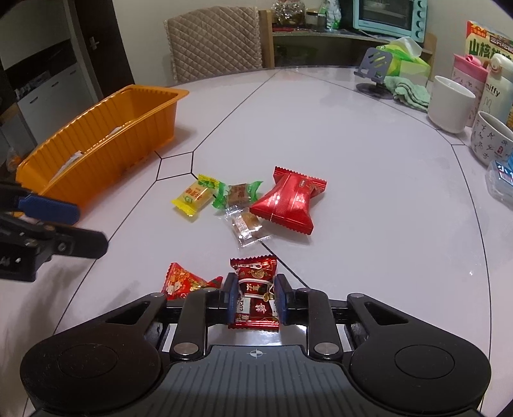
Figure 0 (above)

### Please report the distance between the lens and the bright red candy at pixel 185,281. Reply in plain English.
Maybe 14.5 centimetres.

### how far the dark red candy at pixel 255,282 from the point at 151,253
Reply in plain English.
Approximately 11.7 centimetres.

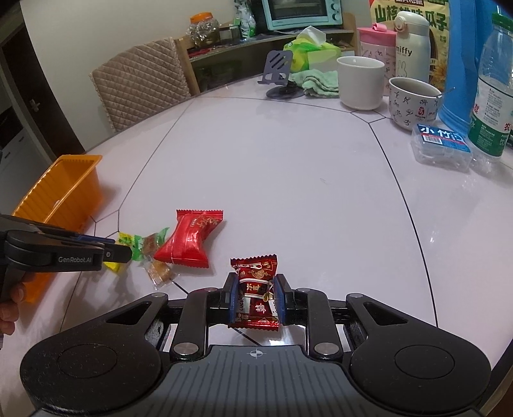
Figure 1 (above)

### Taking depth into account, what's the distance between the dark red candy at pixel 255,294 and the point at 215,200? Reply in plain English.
Around 16.8 centimetres, point to point.

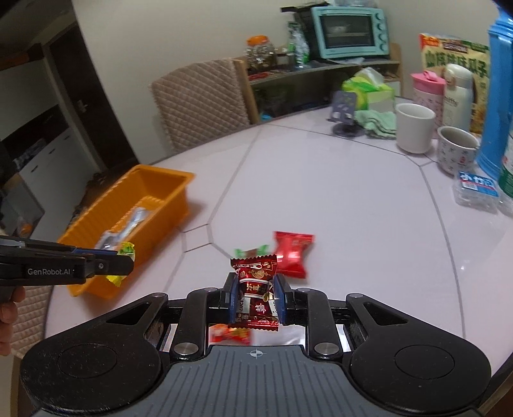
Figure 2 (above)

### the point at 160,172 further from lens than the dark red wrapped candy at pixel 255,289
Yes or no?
yes

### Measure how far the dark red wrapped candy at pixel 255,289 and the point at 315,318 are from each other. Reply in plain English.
5.8 centimetres or so.

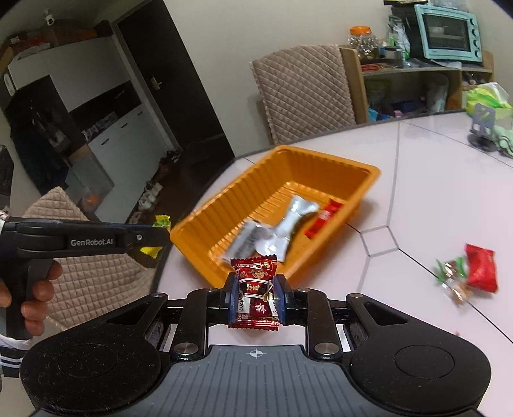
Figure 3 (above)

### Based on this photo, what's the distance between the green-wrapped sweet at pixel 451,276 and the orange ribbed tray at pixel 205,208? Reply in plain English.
37.0 centimetres or so.

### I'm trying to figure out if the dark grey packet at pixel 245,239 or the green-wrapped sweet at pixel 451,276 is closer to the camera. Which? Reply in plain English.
The nearer one is the green-wrapped sweet.

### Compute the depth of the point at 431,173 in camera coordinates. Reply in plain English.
It's about 35.0 centimetres away.

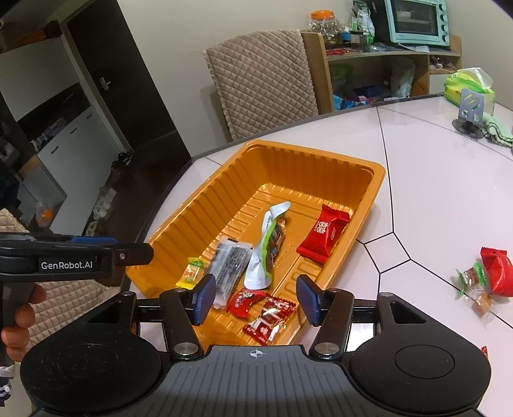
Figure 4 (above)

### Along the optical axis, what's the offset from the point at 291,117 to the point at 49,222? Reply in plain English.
32.9 centimetres.

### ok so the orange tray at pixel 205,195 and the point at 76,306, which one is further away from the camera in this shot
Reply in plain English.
That's the point at 76,306.

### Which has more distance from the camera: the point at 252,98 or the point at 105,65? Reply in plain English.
the point at 105,65

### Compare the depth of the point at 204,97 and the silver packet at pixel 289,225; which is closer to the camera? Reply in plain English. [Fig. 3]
The silver packet at pixel 289,225 is in front.

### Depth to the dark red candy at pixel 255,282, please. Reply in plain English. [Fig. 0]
The camera is 13.5 centimetres from the dark red candy at pixel 255,282.

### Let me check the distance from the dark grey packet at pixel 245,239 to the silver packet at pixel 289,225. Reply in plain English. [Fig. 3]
About 6.8 centimetres.

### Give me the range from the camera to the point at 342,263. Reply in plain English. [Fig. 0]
About 18.0 centimetres from the camera.

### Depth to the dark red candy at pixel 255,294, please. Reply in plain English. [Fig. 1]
It's 12.5 centimetres away.

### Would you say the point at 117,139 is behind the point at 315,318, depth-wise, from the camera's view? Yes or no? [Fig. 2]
yes

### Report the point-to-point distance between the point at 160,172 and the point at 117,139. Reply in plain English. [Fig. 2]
279.8 centimetres

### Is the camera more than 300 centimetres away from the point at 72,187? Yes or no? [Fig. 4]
no

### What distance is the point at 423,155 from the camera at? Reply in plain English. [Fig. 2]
Maybe 38.3 centimetres.

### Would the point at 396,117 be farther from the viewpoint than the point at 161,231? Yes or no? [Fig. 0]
yes

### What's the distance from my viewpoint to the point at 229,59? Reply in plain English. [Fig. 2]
Approximately 96.2 centimetres.

